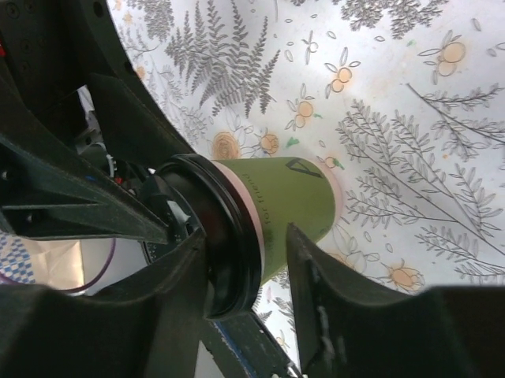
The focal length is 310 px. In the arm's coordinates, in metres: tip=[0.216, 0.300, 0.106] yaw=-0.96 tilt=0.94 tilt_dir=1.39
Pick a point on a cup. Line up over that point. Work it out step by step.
Cup: pixel (292, 197)
Where the gripper would land: (296, 214)
Error right in the picture ≈ -0.001 m
Error up in the picture ≈ 0.011 m
Picture right, in the arm's axes = (cos(yaw), sin(yaw)) = (cos(-0.96), sin(-0.96)) = (0.574, -0.819)
Picture up, in the arm's axes = (-sin(yaw), cos(yaw)) = (0.819, 0.574)
Move = error right * picture right + error up * picture up = -0.001 * (0.574, -0.819) + 0.011 * (0.819, 0.574) = (0.008, 0.007) m
New position = tip + move = (0.216, 0.300) + (0.008, 0.007) = (0.224, 0.307) m
Length of the move = sqrt(0.008^2 + 0.007^2) = 0.011 m
Lined up before moving (within 0.02 m)? 0.011 < 0.02, so yes
